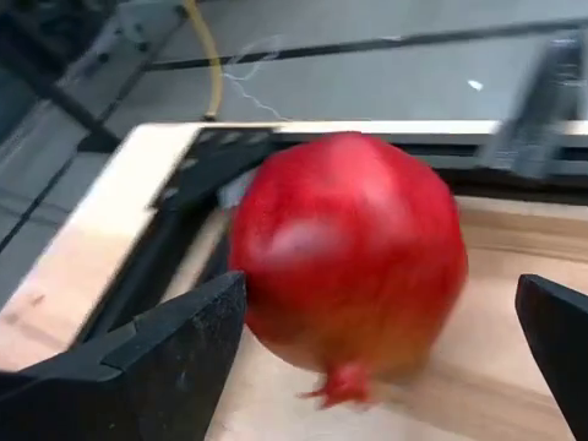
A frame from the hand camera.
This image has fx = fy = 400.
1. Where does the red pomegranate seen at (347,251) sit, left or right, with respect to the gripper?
Left.
